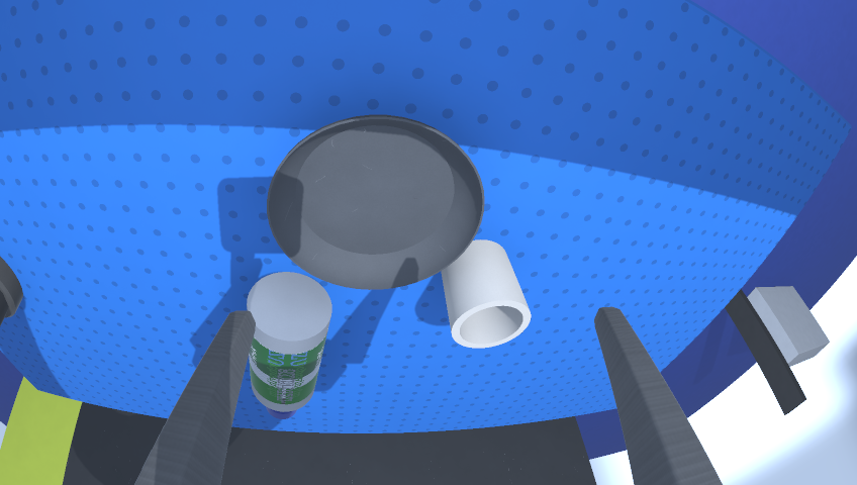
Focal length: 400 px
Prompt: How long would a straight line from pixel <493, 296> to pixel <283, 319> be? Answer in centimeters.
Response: roughly 12.3 centimeters

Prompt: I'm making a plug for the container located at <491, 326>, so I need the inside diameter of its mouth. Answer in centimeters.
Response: roughly 3.9 centimeters

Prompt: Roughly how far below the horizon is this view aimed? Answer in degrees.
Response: roughly 46 degrees

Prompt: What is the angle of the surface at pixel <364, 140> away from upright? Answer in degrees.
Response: roughly 90 degrees

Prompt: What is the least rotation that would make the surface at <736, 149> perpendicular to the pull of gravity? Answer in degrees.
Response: roughly 0 degrees

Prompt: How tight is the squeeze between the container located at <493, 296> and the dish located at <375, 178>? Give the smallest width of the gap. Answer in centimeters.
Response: roughly 1.1 centimeters

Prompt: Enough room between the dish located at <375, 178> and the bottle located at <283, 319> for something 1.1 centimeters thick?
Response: yes

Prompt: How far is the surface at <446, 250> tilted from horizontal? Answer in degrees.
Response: roughly 58 degrees

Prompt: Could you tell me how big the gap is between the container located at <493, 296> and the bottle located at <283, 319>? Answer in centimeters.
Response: roughly 7.1 centimeters

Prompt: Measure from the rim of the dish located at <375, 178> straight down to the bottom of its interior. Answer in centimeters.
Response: roughly 1.7 centimeters

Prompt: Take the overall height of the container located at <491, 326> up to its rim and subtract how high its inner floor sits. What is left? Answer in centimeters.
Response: roughly 4.8 centimeters

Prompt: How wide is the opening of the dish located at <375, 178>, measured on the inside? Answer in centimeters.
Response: roughly 11.0 centimeters

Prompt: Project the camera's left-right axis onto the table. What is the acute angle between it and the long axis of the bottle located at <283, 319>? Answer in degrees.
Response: roughly 71 degrees

